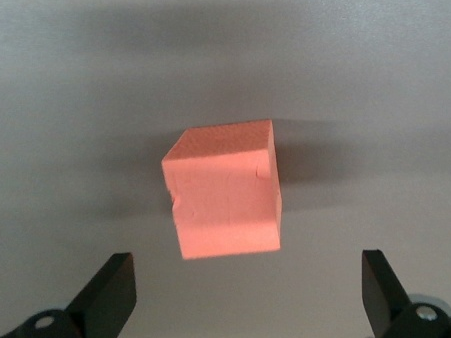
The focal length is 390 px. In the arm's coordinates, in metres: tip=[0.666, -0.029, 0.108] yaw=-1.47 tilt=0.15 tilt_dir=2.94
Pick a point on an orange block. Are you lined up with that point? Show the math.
Orange block: at (219, 168)
Spot straight below the gripper: (258, 199)
Gap right in the picture: about -0.021 m
Gap up in the picture: about 0.018 m
Picture right, in the arm's axes = (cos(yaw), sin(yaw)) = (cos(-1.47), sin(-1.47)) = (0.101, -0.995)
Picture up, in the arm's axes = (-sin(yaw), cos(yaw)) = (0.995, 0.101)
Move = gap right * picture right + gap up * picture up = -0.021 * (0.101, -0.995) + 0.018 * (0.995, 0.101) = (0.016, 0.023) m
New position = tip + move = (0.666, -0.029) + (0.016, 0.023) = (0.682, -0.006) m
Length of the move = sqrt(0.016^2 + 0.023^2) = 0.028 m
Lined up (within 0.02 m)? 0.028 >= 0.02, so no
